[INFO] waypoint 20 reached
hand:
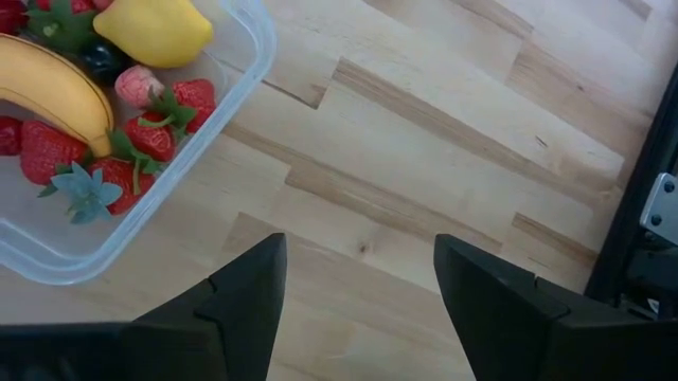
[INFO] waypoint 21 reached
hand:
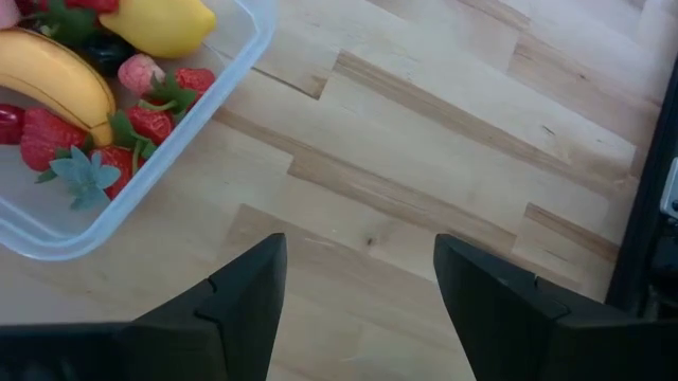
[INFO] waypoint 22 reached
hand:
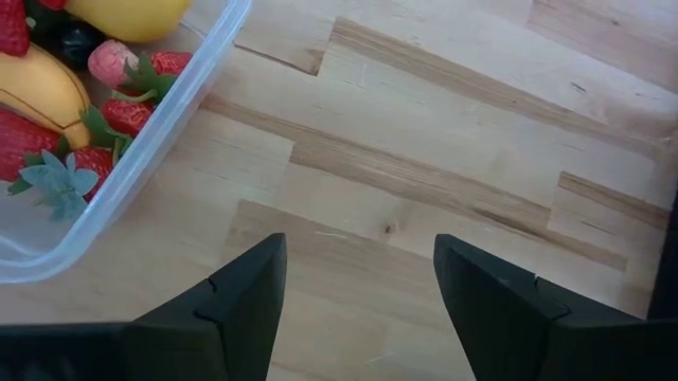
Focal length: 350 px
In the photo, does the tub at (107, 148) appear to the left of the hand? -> Yes.
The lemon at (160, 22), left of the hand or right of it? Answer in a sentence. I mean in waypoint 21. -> For the lemon at (160, 22), it's left.
